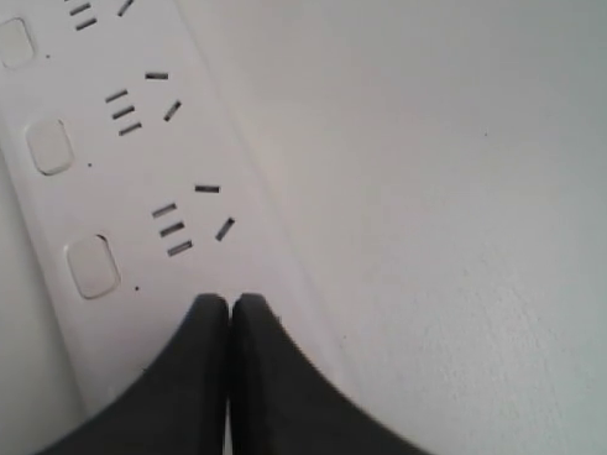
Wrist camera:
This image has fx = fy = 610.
Relative to the switch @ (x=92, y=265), is steering to the left a move toward or away from it? Format: JSON
Answer: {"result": "toward"}
Does hugging the left side of the frame give more or less clearance from the switch than hugging the right side? Format: JSON
Answer: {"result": "less"}
